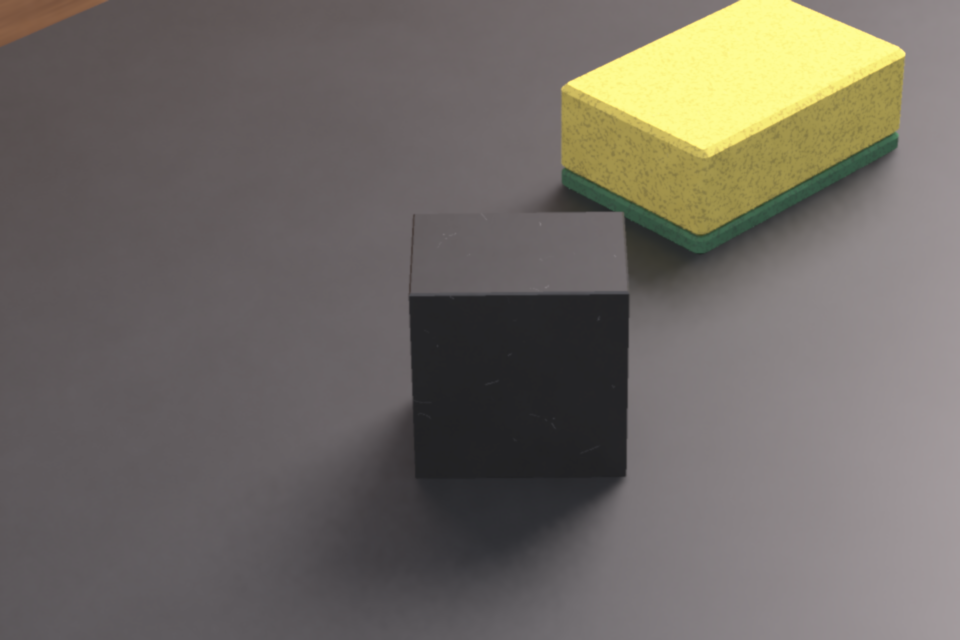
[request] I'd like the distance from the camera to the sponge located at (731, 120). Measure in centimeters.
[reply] 84.0
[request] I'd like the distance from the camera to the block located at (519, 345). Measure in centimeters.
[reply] 72.5
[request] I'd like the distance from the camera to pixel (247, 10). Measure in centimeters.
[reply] 98.9
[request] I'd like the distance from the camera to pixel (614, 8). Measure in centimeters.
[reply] 98.5
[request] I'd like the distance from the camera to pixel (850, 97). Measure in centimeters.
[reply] 86.5
